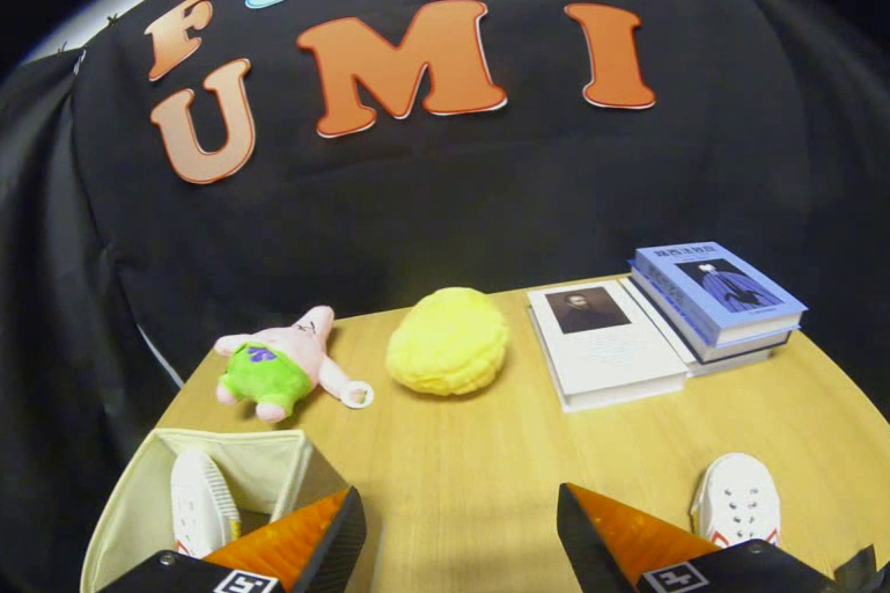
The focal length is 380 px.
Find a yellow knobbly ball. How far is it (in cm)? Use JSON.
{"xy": [448, 342], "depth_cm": 42.5}
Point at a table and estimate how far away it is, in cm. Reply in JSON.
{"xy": [460, 449], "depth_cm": 39.3}
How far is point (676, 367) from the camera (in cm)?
39.3
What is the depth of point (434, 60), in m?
0.500
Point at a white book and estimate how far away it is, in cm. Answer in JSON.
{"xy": [604, 343], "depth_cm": 46.0}
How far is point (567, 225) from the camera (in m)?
0.699
